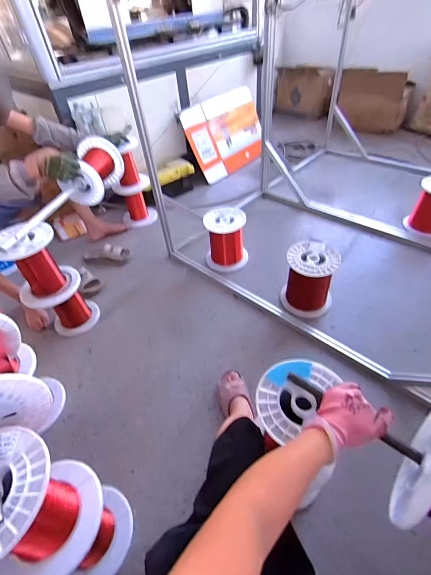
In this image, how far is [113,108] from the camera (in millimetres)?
1562

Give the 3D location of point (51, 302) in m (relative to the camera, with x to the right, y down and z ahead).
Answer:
(-0.602, 0.055, 1.086)

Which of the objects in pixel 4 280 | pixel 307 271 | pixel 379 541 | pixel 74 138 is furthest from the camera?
pixel 74 138

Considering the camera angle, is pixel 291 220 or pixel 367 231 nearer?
pixel 367 231

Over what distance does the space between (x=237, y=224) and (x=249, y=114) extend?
50.13 inches

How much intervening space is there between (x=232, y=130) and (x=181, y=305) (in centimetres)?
143.8

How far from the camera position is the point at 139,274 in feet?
4.698

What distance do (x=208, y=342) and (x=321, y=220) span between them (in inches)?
37.94

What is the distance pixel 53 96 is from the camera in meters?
1.397

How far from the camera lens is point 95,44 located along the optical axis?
1522 mm

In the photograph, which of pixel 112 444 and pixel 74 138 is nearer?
pixel 112 444

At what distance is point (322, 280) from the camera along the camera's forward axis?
44.20 inches

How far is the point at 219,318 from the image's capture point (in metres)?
1.211

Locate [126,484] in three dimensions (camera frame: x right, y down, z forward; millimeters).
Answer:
(-253, 559, 840)

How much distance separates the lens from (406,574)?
67.6 cm

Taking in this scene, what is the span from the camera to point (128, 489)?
82.9cm

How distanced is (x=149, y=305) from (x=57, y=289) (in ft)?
1.222

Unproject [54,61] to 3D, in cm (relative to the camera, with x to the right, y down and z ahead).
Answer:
(-73.6, -103.3, 135.0)

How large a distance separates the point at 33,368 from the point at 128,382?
0.308 m

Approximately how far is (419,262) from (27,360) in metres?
1.632

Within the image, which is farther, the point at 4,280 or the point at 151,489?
the point at 4,280

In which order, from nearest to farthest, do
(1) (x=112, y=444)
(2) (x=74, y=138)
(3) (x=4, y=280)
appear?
(1) (x=112, y=444), (3) (x=4, y=280), (2) (x=74, y=138)

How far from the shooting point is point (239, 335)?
1.132 meters
